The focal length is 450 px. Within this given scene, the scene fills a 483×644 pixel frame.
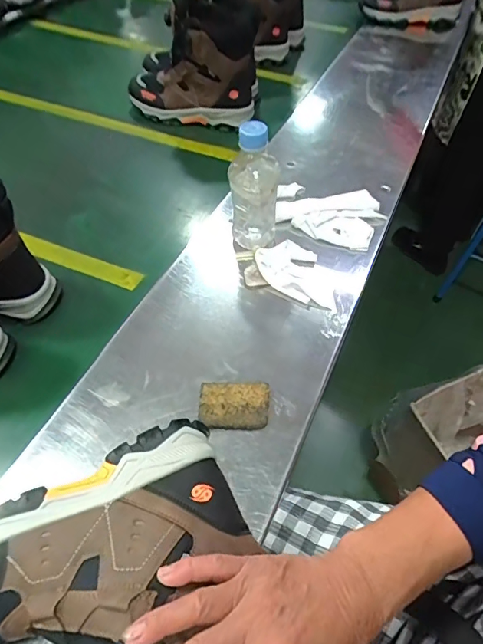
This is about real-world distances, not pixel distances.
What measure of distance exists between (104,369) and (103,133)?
0.585 metres

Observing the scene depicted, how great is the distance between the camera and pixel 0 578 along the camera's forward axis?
11.37 inches

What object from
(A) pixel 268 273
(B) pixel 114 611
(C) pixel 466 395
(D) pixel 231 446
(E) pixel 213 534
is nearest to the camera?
(B) pixel 114 611

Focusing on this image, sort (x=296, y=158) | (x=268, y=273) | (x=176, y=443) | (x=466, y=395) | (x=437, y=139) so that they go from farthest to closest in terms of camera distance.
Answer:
(x=437, y=139), (x=466, y=395), (x=296, y=158), (x=268, y=273), (x=176, y=443)

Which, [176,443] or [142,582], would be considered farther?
[176,443]

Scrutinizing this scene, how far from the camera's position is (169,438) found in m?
0.357

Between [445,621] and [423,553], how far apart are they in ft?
0.165

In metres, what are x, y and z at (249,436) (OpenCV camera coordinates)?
(0.008, 0.113, 0.447)

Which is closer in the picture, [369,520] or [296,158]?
[369,520]

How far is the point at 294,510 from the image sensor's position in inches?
18.49

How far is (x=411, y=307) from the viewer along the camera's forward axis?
152.9 cm

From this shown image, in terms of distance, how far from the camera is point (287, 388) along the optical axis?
1.571 ft

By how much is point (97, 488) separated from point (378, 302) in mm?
1343

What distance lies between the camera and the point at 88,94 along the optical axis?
129.4 centimetres

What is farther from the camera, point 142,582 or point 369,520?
point 369,520

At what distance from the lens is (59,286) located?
0.602 metres

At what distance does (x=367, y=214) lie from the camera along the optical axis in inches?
25.79

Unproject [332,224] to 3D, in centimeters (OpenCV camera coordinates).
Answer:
(12.8, -13.8, 63.6)

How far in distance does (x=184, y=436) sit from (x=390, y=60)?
108.1 cm

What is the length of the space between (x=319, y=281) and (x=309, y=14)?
1504mm

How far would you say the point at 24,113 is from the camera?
914 millimetres

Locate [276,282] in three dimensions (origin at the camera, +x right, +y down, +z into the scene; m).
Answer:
(0.044, -0.050, 0.568)

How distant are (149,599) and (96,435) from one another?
18.7cm
